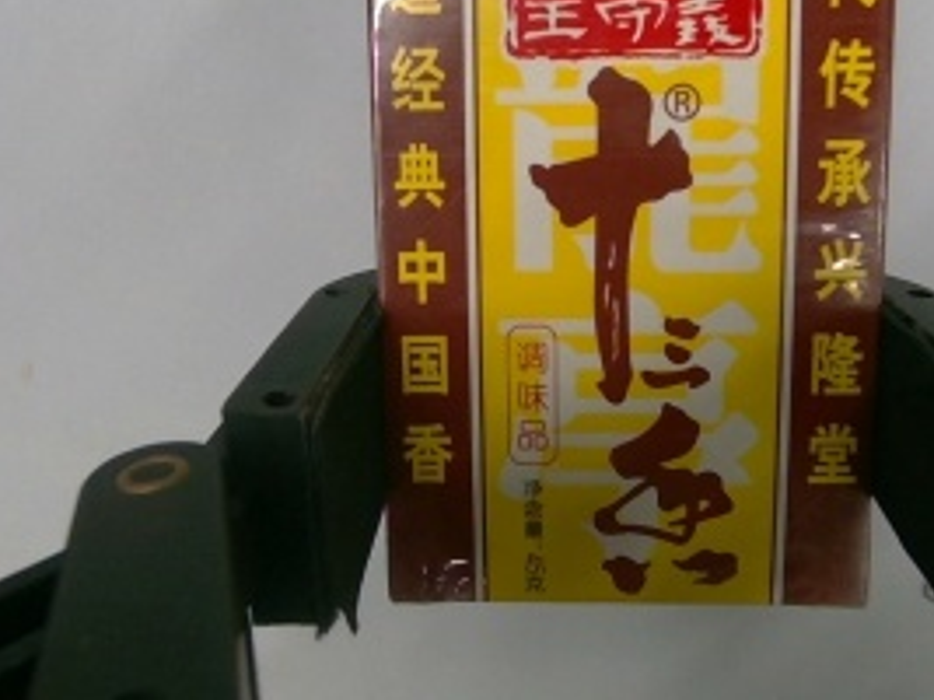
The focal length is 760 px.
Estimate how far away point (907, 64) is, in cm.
12.8
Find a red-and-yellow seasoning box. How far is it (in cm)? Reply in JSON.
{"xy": [634, 8], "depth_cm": 7.5}
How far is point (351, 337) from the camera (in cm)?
7.7
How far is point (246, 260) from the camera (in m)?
0.153
